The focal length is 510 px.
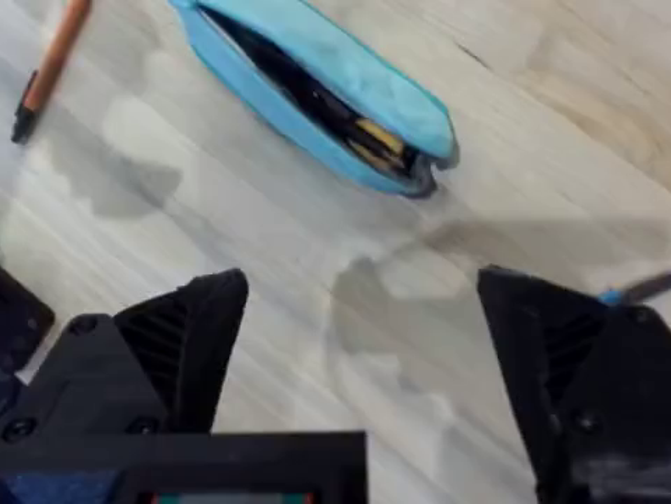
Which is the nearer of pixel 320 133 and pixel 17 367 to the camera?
pixel 320 133

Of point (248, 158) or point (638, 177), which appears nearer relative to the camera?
point (638, 177)

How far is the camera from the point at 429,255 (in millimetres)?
390

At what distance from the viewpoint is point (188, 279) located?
43.2 cm

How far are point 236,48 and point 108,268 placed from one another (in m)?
0.235

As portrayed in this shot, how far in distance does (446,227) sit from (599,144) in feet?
0.405

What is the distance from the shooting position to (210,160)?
1.383 ft

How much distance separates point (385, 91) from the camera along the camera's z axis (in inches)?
12.64

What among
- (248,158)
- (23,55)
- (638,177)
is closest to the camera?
(638,177)

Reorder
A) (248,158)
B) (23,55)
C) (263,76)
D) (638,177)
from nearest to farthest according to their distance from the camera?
1. (263,76)
2. (638,177)
3. (248,158)
4. (23,55)

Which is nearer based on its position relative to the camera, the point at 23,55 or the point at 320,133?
the point at 320,133

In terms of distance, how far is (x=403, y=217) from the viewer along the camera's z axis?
0.392 meters

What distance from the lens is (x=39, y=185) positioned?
1.491 feet

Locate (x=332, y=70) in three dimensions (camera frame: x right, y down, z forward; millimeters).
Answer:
(-2, -108, 302)

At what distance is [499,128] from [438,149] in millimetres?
80

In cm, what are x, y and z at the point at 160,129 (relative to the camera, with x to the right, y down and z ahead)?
(-14.5, -10.2, 42.9)

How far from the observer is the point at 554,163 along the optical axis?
1.205 ft

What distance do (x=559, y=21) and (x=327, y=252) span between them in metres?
0.242

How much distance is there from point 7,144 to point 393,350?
1.240 ft

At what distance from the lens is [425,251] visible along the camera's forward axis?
0.390 m

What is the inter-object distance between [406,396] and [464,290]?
96 mm

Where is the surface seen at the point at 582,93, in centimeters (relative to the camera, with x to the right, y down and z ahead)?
(17.8, -11.5, 36.0)

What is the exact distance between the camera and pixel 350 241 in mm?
402
